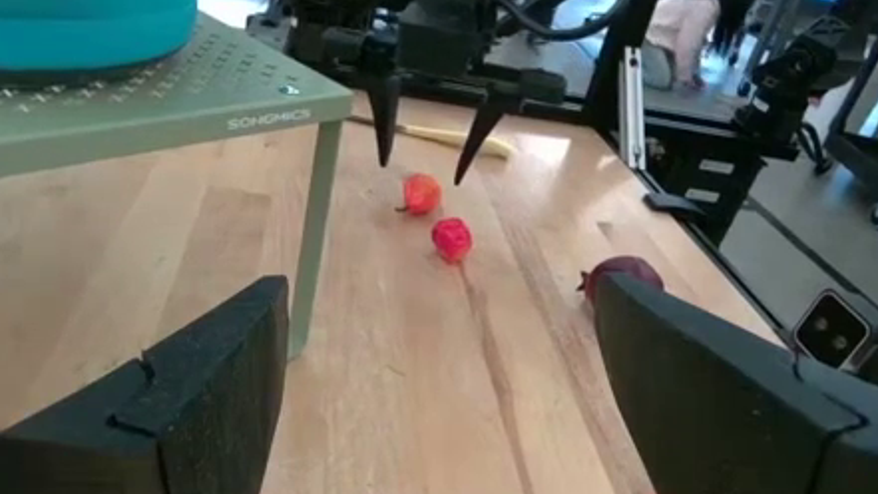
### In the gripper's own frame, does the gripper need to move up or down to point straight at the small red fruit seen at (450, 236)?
down

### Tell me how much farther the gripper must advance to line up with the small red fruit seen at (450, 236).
32.5 centimeters

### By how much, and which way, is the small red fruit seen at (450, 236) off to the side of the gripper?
4.0 centimeters to the right

